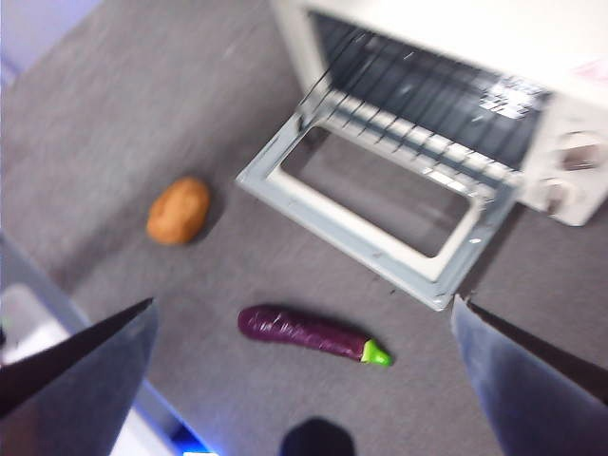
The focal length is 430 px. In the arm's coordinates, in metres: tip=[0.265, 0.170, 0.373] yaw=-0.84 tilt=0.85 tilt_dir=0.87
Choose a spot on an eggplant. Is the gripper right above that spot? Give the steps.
Eggplant: at (309, 332)
Going straight down, the gripper lands at: (362, 411)
Offset right in the image ~ -0.050 m
Offset up in the image ~ 0.072 m
Image right, in the arm's axes = (cos(yaw), sin(yaw)) = (cos(-0.84), sin(-0.84)) = (0.667, -0.745)
Image up, in the arm's axes = (-sin(yaw), cos(yaw)) = (0.745, 0.667)
Move = offset right * image right + offset up * image up = -0.050 * (0.667, -0.745) + 0.072 * (0.745, 0.667) = (0.020, 0.085) m
Target = tip + move = (0.265, 0.170) + (0.020, 0.085) = (0.285, 0.255) m
Distance to move = sqrt(0.020**2 + 0.085**2) = 0.087 m
Lined up (within 0.02 m)? 0.087 >= 0.02, so no
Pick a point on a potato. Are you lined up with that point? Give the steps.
Potato: at (179, 210)
Going straight down, the gripper lands at: (362, 411)
Offset right in the image ~ -0.216 m
Offset up in the image ~ 0.228 m
Image right, in the arm's axes = (cos(yaw), sin(yaw)) = (cos(-0.84), sin(-0.84)) = (0.667, -0.745)
Image up, in the arm's axes = (-sin(yaw), cos(yaw)) = (0.745, 0.667)
Move = offset right * image right + offset up * image up = -0.216 * (0.667, -0.745) + 0.228 * (0.745, 0.667) = (0.026, 0.313) m
Target = tip + move = (0.265, 0.170) + (0.026, 0.313) = (0.291, 0.483) m
Distance to move = sqrt(0.026**2 + 0.313**2) = 0.314 m
Lined up (within 0.02 m)? 0.314 >= 0.02, so no
